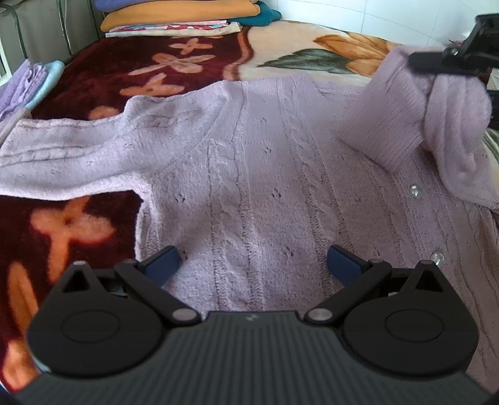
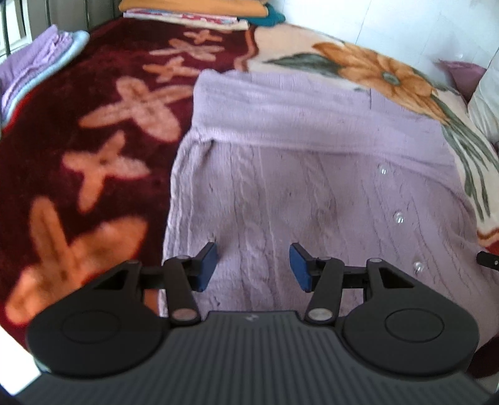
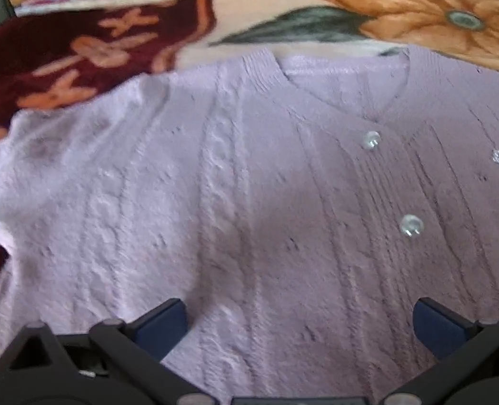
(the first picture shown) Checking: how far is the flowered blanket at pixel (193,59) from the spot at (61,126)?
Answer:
30.3 centimetres
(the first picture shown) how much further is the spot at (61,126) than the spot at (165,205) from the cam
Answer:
4.6 centimetres
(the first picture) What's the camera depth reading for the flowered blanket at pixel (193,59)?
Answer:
41.1 centimetres
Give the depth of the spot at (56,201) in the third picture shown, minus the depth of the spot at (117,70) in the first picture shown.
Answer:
-13.0 centimetres
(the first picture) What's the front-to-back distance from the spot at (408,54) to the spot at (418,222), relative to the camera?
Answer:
3.5 centimetres
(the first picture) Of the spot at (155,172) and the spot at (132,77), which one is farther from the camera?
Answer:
the spot at (132,77)
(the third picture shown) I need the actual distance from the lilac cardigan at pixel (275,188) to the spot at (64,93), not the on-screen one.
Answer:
28.5 centimetres
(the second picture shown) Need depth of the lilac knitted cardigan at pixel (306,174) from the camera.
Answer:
23.4 centimetres
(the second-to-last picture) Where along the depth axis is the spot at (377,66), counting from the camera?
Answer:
59.0 centimetres
